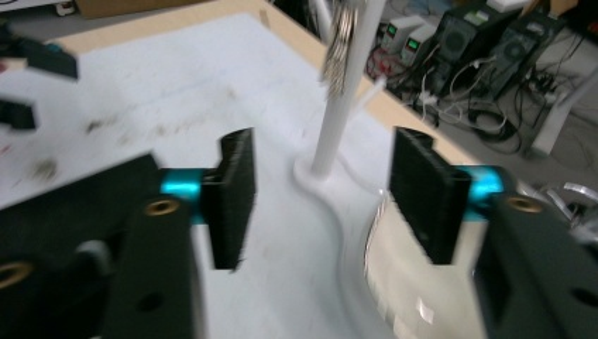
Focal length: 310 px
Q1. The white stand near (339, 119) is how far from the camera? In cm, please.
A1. I'd estimate 25.0cm.

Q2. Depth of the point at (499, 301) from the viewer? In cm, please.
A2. 6.4cm.

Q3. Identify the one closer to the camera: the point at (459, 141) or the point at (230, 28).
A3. The point at (230, 28) is nearer the lens.

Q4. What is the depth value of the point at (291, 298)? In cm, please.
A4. About 25.0cm from the camera.

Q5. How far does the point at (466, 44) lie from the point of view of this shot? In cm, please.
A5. I'd say 127.7cm.

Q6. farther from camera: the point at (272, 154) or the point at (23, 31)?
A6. The point at (23, 31), I'd say.

